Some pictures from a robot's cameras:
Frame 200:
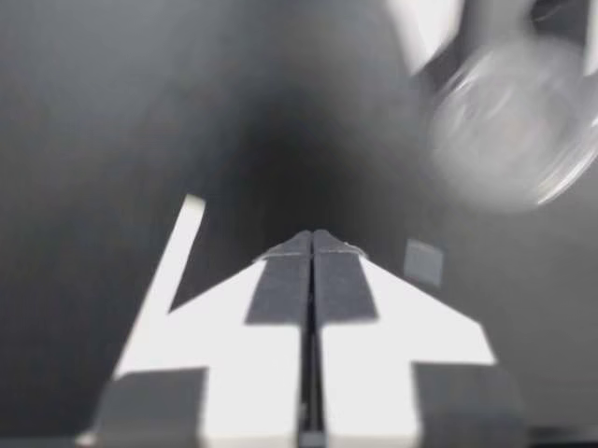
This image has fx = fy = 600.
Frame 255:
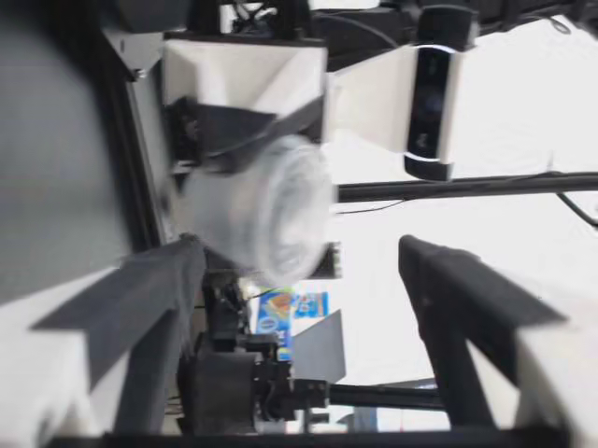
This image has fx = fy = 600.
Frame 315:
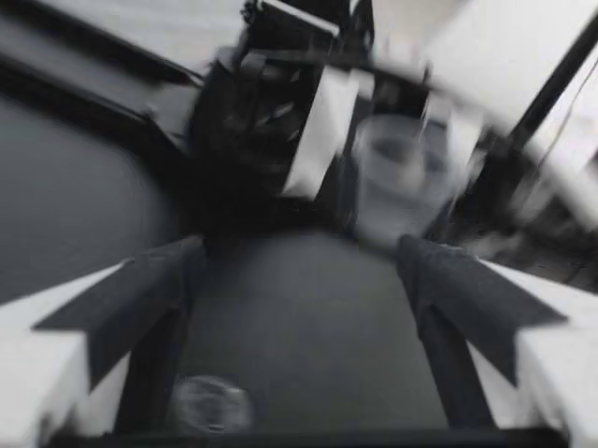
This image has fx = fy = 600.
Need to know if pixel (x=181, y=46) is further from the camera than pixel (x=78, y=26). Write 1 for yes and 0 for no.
1

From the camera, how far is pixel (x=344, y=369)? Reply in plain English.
The camera is 42.6 cm from pixel (x=344, y=369).

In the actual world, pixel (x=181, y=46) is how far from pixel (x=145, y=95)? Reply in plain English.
Approximately 20.8 cm.

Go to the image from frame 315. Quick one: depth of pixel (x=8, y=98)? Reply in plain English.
That's 52.3 cm.

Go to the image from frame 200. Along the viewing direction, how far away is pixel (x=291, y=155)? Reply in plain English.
Maybe 26.9 cm.

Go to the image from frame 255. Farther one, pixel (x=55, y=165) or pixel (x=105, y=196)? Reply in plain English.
I'd go with pixel (x=105, y=196).

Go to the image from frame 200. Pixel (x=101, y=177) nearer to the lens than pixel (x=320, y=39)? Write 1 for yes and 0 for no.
1

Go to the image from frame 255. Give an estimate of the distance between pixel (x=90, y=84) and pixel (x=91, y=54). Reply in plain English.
About 2.6 cm apart.

